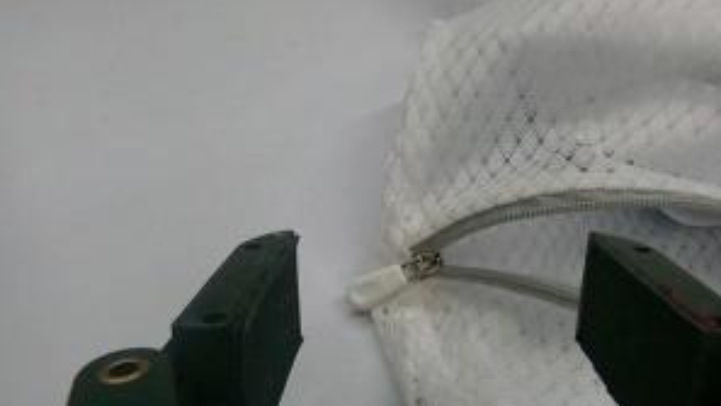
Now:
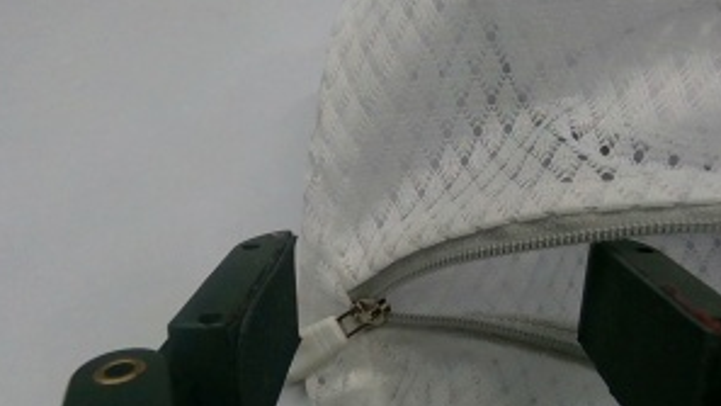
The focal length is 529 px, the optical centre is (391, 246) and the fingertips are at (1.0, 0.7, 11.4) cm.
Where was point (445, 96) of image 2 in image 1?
[498, 112]
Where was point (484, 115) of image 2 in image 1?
[524, 130]
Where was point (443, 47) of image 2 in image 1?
[502, 77]
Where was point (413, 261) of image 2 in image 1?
[467, 223]
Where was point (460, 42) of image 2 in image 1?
[513, 75]
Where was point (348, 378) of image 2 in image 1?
[405, 312]
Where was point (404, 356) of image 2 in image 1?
[448, 300]
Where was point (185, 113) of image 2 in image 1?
[265, 116]
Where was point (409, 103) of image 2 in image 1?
[472, 114]
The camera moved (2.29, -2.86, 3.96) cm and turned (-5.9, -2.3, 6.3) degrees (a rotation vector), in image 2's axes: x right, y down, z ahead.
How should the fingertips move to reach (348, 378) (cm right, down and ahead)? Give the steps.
Same point in image 1: (405, 312)
Lens distortion: small
Corrected for the turn = (405, 312) rotated by (5.9, 2.3, -6.3) degrees = (430, 254)
Disparity in y = 254 - 378 = -124 px
Pixels from centre = 254 - 246 = 8 px
Depth = (focal length * move down - pixels from centre * move ahead) / disparity = (529 * (-2.86) - 8 * 3.96) / (-124) = (-1512.94 - 31.68) / (-124) = -1544.62 / (-124) = 12.5 cm
Right of the camera = (x - centre x) * depth / focal length = (348 - 391) * 12.5 / 529 = -1.0 cm
Down from the camera = (y - centre y) * depth / focal length = (378 - 246) * 12.5 / 529 = 3.1 cm
Offset = (right, down, depth) - fingertips = (-1.0, 3.1, 12.5) - (1.0, 0.7, 11.4) = (-2.0, 2.4, 1.1) cm
Would closing now pinch that exact spot? no
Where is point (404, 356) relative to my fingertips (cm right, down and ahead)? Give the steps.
Same point in image 1: (448, 300)
Lens distortion: small
Corrected for the turn = (448, 300) rotated by (5.9, 2.3, -6.3) degrees = (472, 238)
Disparity in y = 238 - 356 = -118 px
Pixels from centre = 238 - 246 = -8 px
Depth = (focal length * move down - pixels from centre * move ahead) / disparity = (529 * (-2.86) - (-8) * 3.96) / (-118) = (-1512.94 - (-31.68)) / (-118) = -1481.26 / (-118) = 12.6 cm
Right of the camera = (x - centre x) * depth / focal length = (404 - 391) * 12.6 / 529 = 0.3 cm
Down from the camera = (y - centre y) * depth / focal length = (356 - 246) * 12.6 / 529 = 2.6 cm
Offset = (right, down, depth) - fingertips = (0.3, 2.6, 12.6) - (1.0, 0.7, 11.4) = (-0.7, 1.9, 1.2) cm
Would closing now pinch that exact spot? no
